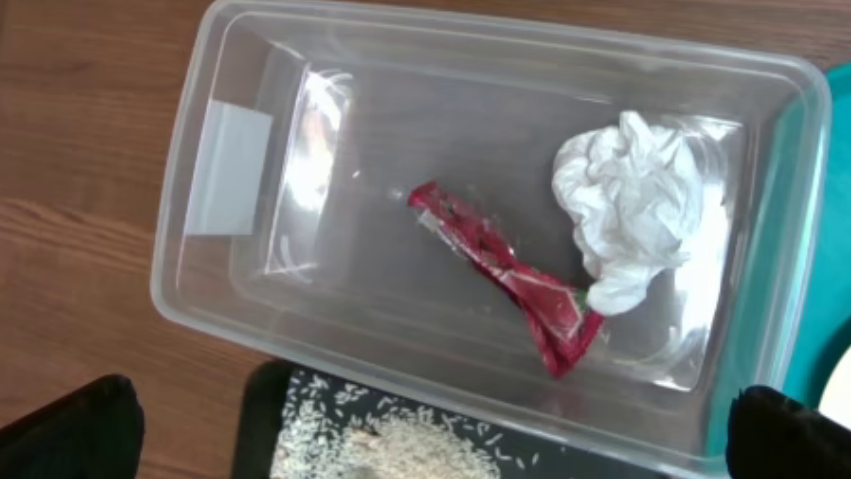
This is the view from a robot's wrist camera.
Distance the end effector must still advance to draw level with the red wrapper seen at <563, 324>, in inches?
approximately 8.4 inches
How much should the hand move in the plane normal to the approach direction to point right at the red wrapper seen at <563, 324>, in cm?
7.2 centimetres to the right / 15.1 centimetres down
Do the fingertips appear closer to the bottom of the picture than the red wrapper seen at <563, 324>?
yes
